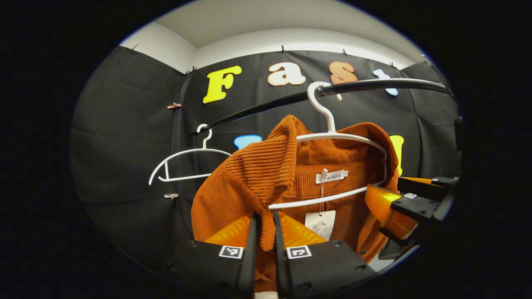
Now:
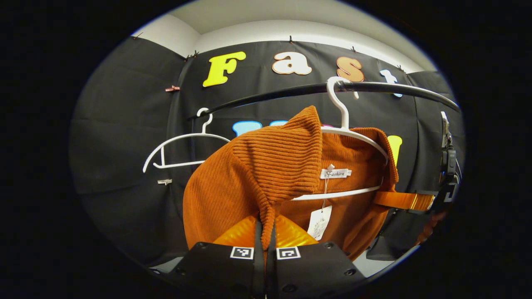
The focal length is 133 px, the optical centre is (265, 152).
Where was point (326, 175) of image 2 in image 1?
[321, 179]
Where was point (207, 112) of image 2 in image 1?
[206, 128]
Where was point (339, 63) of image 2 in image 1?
[332, 69]
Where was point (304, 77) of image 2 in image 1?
[299, 87]
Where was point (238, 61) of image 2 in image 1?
[235, 76]
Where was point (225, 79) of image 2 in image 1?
[223, 94]
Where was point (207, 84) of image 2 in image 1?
[207, 101]
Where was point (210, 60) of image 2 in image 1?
[208, 75]
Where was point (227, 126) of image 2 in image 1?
[228, 141]
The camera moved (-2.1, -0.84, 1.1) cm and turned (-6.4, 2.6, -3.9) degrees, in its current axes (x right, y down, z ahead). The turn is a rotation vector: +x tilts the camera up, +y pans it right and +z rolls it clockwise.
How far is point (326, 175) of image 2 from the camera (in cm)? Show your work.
Same point in image 1: (321, 179)
Lens distortion: too large to triangulate
Estimated depth: about 19.3 cm
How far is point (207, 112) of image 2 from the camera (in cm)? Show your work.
Same point in image 1: (206, 128)
Lens distortion: too large to triangulate
Estimated depth: about 34.8 cm
